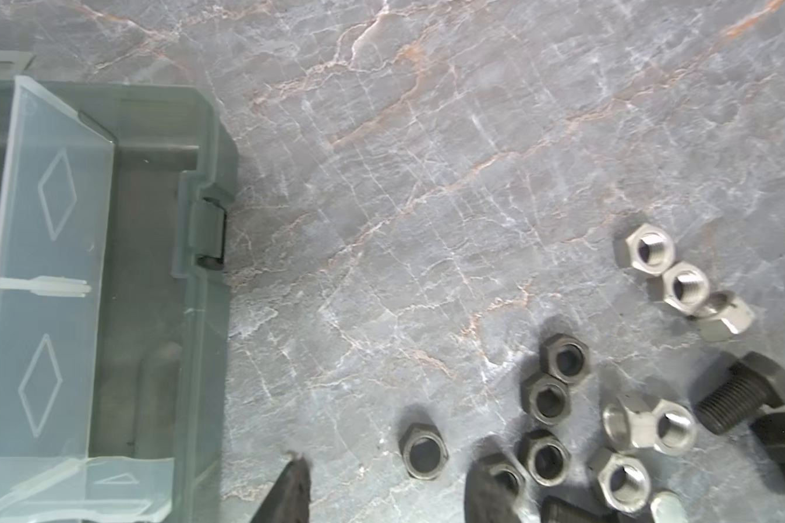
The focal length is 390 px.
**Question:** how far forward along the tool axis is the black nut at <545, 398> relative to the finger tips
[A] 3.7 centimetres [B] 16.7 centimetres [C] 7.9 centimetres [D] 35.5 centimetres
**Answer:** C

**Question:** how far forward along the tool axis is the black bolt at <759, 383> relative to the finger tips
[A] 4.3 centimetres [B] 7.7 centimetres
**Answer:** B

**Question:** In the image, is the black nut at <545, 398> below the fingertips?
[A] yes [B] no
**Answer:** B

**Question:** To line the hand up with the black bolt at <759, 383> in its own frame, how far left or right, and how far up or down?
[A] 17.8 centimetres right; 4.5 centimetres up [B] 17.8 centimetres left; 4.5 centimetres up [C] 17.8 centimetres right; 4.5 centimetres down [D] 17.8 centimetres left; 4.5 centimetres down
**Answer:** C

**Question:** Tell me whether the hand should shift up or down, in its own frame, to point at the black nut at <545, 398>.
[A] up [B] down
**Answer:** B

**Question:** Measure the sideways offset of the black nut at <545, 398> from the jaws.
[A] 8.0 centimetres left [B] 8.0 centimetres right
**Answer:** B

